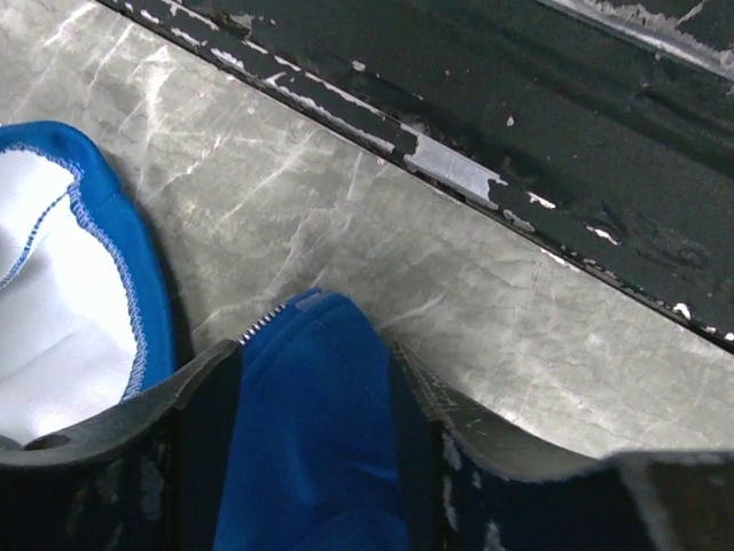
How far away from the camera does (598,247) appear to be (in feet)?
0.511

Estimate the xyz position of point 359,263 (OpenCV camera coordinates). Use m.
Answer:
(-0.003, -0.004, 0.178)

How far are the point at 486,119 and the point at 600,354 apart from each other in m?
0.082

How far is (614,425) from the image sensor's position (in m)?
0.162

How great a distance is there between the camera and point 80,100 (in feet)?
0.661

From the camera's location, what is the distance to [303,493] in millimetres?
159

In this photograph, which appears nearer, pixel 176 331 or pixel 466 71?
pixel 466 71

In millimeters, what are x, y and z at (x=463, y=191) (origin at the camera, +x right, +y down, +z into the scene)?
(32, -28, 166)

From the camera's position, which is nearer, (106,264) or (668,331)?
(668,331)

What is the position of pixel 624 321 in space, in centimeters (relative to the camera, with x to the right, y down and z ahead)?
(7.9, 1.4, 15.7)

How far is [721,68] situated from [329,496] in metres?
0.170

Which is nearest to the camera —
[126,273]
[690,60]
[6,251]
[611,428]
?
[690,60]

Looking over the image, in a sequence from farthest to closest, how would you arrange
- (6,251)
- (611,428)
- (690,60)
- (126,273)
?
(6,251)
(126,273)
(611,428)
(690,60)

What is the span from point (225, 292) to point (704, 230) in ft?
0.531

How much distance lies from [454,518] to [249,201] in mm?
142

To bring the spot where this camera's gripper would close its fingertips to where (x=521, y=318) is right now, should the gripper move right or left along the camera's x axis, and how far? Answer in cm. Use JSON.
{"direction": "right", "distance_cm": 6.6}

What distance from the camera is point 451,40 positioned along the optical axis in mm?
159

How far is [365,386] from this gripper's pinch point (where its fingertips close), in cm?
3.0

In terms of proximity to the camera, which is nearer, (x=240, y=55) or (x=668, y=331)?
(x=668, y=331)

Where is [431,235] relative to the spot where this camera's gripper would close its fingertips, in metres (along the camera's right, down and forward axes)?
(0.037, -0.032, 0.021)

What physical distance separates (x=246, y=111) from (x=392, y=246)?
75mm

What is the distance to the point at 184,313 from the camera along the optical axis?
20.1cm

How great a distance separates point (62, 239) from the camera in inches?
8.02

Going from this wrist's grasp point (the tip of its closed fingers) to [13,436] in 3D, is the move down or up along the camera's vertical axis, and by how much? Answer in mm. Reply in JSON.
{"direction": "down", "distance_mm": 44}

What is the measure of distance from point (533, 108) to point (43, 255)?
207 millimetres

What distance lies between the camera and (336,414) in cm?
16.3

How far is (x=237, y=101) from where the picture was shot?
183 millimetres
